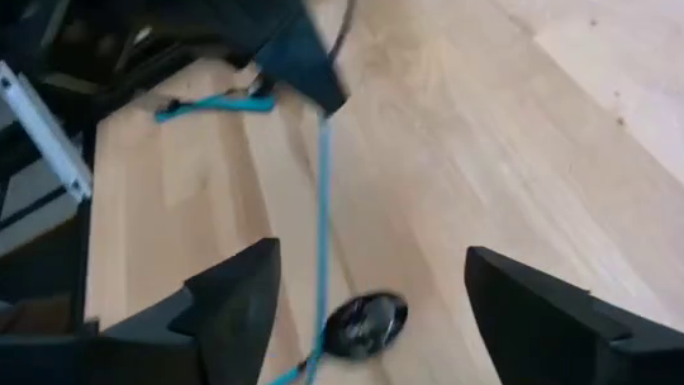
How far off is the spoon seen at column 362, row 323 from whoever took this picture? -> 9.6 in
Need depth of the spot at pixel column 621, row 147 from the camera. -> 9.3 in
How far is the spot at pixel column 395, row 99 from me, looking through this camera? -> 12.6 in
I want the one farther from the camera, the spot at pixel column 124, row 117 or the spot at pixel column 646, row 25. -> the spot at pixel column 124, row 117
Give me the range from the camera to the spot at pixel column 433, row 307. -> 9.4 in
Quick sanity check: the spot at pixel column 319, row 370 more than 13 in out from the camera? -> no
Along the viewing direction, how far away is the spot at pixel column 540, row 123? -> 10.3 in
